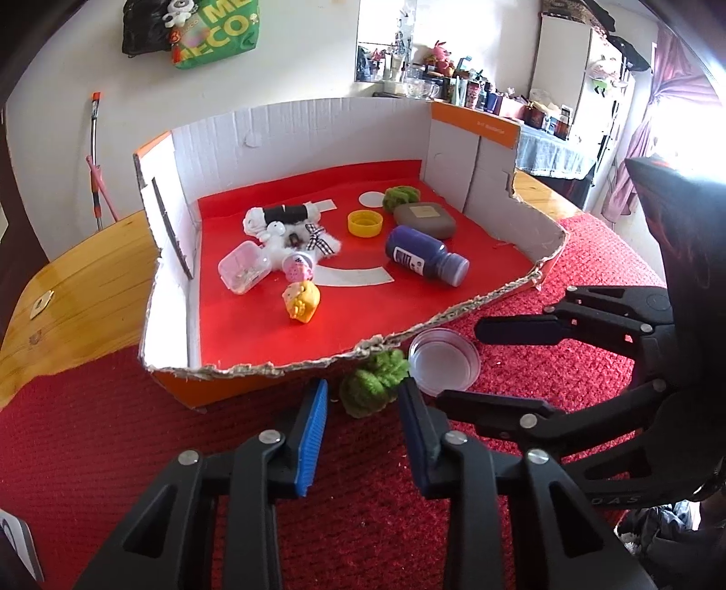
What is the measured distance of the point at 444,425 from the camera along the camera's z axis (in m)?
0.089

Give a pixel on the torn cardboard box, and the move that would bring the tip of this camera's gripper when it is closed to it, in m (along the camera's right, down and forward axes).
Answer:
[454, 313], offset (0.040, -0.035, -0.013)

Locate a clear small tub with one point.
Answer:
(243, 272)

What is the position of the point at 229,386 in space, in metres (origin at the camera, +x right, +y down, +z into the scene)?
(-0.060, 0.032, 0.112)

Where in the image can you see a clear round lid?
(445, 366)

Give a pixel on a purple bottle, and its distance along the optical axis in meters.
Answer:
(422, 257), 0.182 meters

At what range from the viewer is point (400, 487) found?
0.111m

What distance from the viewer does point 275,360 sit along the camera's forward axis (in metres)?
0.144

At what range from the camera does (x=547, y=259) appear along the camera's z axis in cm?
13.7

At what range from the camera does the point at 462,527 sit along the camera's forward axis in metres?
0.048

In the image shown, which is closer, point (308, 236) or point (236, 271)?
point (236, 271)

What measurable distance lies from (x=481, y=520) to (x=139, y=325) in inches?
9.34

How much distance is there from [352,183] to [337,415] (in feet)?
0.819

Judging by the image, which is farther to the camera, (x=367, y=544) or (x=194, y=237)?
(x=194, y=237)

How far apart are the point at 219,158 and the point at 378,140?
0.552 ft

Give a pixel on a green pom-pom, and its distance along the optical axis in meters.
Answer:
(375, 384), 0.120 meters

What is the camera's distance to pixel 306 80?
87.9cm

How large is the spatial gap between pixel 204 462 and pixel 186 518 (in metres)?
0.024

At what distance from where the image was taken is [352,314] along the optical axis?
0.169 meters

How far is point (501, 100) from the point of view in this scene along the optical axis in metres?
0.982

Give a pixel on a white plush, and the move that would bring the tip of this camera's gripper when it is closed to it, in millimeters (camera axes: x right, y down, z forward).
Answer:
(291, 227), offset (-59, -106, 82)

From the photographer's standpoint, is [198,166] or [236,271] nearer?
[236,271]

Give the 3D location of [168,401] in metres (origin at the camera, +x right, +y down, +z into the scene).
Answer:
(-0.115, 0.051, 0.128)
